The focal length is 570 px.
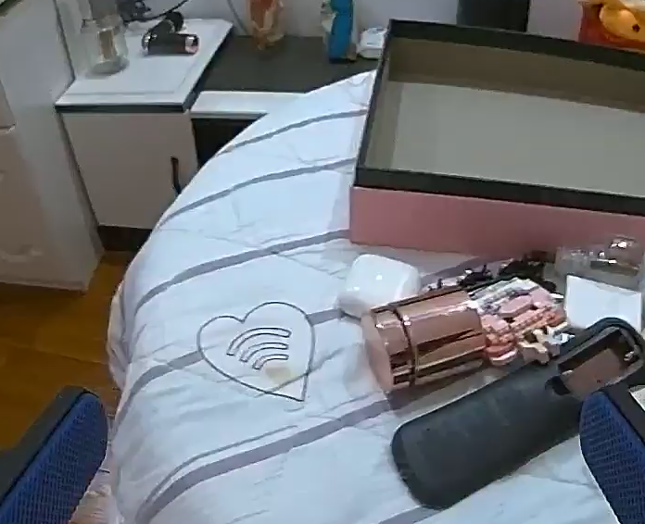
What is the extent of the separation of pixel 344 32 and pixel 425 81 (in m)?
0.705

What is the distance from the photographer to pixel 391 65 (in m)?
0.510

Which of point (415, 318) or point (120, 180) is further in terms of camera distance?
point (120, 180)

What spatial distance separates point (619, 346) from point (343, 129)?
0.916 feet

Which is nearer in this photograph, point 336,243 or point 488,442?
point 488,442

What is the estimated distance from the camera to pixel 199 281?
34.5 cm

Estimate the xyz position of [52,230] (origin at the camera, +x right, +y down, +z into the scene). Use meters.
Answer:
(-0.584, -0.060, 1.137)

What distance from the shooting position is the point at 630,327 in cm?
28.3

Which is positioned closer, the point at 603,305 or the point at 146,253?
the point at 603,305

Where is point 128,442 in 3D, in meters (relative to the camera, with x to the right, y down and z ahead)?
(-0.106, 0.100, 0.290)

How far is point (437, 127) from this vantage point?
459 mm

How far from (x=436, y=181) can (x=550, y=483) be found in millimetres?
182

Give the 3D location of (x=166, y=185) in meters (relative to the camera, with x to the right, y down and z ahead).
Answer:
(-0.341, -0.164, 1.206)

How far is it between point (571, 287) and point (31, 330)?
1.237m

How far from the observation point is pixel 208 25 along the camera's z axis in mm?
1267

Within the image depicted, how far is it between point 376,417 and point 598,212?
7.13 inches

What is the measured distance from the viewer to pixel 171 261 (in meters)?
0.359

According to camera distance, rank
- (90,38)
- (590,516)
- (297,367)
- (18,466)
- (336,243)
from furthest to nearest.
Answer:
(90,38) > (336,243) > (297,367) > (590,516) > (18,466)

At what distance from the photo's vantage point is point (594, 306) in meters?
0.304

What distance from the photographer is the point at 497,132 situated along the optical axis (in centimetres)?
45.3

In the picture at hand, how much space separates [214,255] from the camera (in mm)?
360

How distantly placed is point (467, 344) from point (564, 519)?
10.2 centimetres

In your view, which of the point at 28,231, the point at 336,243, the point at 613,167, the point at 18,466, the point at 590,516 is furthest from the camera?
the point at 28,231
